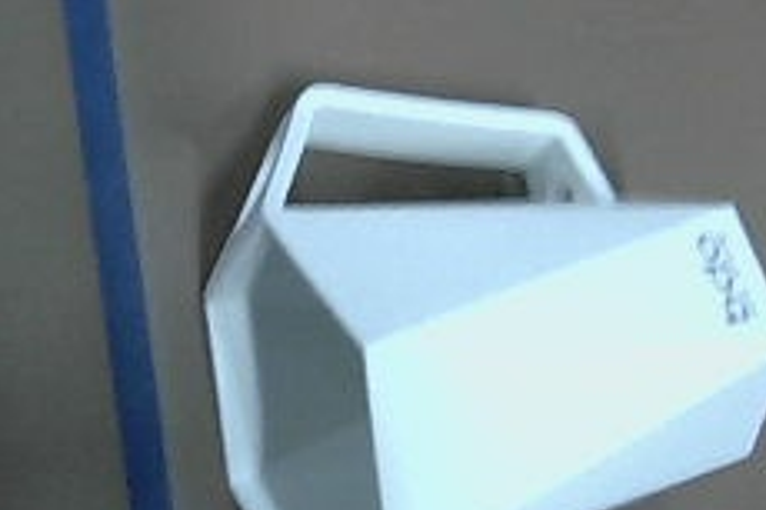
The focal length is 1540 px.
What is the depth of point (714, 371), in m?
0.318
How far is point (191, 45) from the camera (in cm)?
34.4
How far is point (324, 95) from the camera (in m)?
0.342
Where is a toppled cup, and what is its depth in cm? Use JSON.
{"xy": [494, 378], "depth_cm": 29.6}
